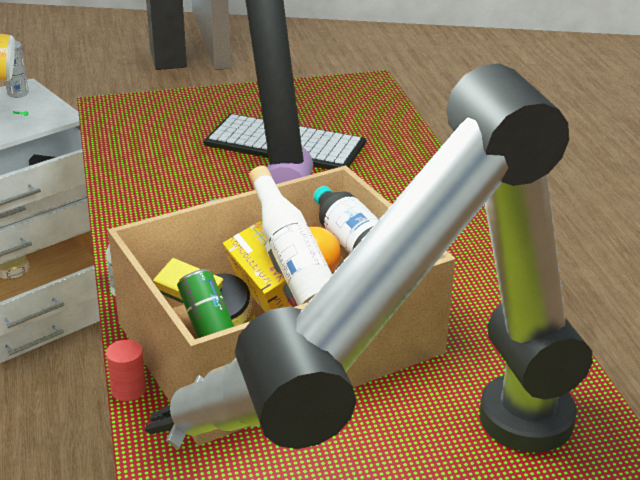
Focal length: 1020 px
> Depth-wise, the keyboard at 313,139 or the bottle at 290,239: which comes first?
the bottle
> the depth at the cylinder at 126,370 (meters)? A rough figure will do.
about 1.4 metres
> What's the straight distance from the keyboard at 313,139 over to the cylinder at 126,370 (meters)? A rough figure will do.
about 0.8 metres
> Need to know the nearer one: the point at 401,227 or the point at 141,287.
the point at 401,227
> What's the range from the camera to the point at 297,176 (meters)? A rough figure will do.
about 1.7 metres
